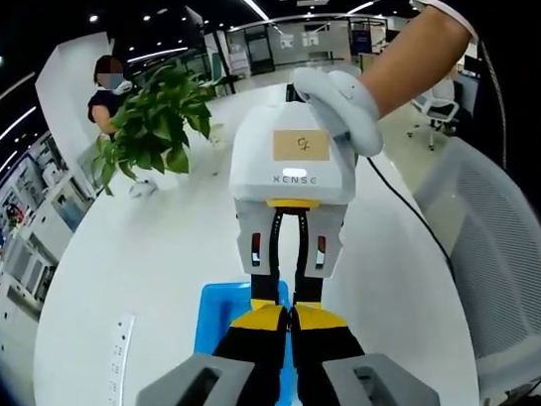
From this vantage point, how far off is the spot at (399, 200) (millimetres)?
374 millimetres
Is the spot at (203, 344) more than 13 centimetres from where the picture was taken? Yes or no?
yes
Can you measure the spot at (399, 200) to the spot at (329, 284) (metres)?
0.237 metres
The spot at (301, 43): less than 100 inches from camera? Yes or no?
no
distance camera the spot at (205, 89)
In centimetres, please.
50.6 centimetres
